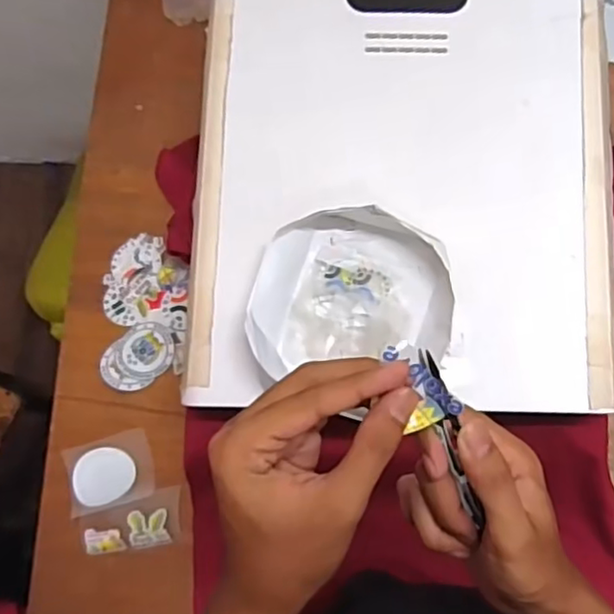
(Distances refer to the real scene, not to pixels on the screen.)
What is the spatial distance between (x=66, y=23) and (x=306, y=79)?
1.535 meters

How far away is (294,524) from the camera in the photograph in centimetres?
30.0

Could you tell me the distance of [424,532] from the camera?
13.70 inches

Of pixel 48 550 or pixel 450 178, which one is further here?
pixel 48 550

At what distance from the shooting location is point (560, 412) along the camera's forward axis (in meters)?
0.551

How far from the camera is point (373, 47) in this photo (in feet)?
2.175

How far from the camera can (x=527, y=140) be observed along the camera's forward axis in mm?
619

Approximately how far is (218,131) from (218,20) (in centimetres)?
12.7

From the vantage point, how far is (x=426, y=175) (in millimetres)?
627

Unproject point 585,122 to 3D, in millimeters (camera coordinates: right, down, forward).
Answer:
(272, -179, 605)

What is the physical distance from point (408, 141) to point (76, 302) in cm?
44.0

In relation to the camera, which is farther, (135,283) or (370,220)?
(135,283)

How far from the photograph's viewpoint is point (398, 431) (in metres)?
0.306

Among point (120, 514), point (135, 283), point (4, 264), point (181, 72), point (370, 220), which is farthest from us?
point (4, 264)

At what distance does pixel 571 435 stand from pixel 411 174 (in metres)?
0.319

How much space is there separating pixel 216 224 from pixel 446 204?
0.730 feet

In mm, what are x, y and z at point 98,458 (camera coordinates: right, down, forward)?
(-231, 174, 754)

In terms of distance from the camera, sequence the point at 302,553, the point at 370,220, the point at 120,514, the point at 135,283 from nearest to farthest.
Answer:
the point at 302,553 → the point at 370,220 → the point at 120,514 → the point at 135,283

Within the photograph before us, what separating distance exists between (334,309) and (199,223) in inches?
6.49

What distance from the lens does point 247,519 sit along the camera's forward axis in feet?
0.981

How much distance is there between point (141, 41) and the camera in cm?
90.1

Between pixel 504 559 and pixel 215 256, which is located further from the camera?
pixel 215 256

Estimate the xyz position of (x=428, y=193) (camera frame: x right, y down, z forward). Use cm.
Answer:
(12.1, -11.0, 62.1)
